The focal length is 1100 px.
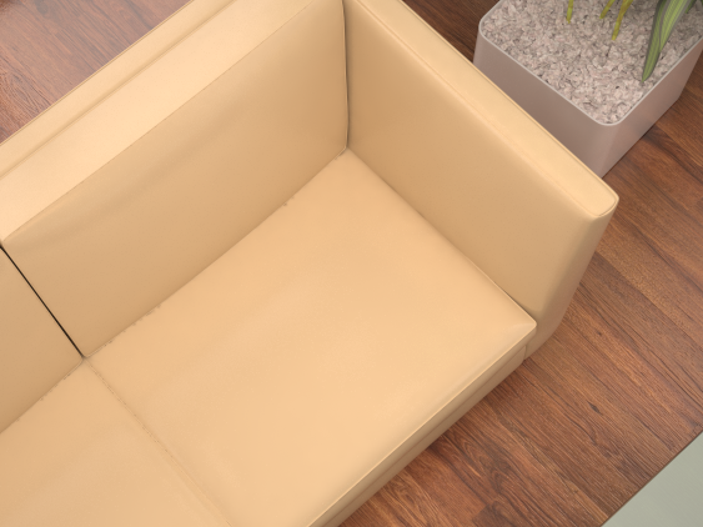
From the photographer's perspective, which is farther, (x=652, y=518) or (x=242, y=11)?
(x=242, y=11)

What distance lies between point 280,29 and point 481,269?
0.66 metres

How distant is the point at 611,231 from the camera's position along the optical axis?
9.41 feet

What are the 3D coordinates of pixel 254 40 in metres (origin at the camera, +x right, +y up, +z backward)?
(-0.18, 0.41, -2.10)

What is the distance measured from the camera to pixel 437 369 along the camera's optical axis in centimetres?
227

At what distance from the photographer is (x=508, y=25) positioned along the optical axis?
279cm

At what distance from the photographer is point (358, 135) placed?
8.08 feet

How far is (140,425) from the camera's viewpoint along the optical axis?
7.40 ft

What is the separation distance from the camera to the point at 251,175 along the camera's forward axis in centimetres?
227

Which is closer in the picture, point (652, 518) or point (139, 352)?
point (652, 518)

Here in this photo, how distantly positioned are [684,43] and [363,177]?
877 mm

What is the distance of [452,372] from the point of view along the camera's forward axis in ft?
7.44

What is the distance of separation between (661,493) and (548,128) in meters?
1.09

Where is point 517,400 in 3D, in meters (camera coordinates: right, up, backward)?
(0.40, -0.33, -2.68)

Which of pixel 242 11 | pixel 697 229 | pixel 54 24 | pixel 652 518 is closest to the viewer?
pixel 652 518

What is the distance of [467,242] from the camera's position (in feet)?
7.76

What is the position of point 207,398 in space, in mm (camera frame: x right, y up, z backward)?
(-297, -279, -2253)

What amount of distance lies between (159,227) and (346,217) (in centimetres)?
46

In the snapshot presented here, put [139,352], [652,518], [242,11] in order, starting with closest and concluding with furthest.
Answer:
[652,518] → [242,11] → [139,352]

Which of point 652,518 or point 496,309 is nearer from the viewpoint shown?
point 652,518

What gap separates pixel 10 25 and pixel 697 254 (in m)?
1.96

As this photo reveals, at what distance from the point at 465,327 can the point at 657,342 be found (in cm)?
67

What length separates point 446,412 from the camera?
228cm
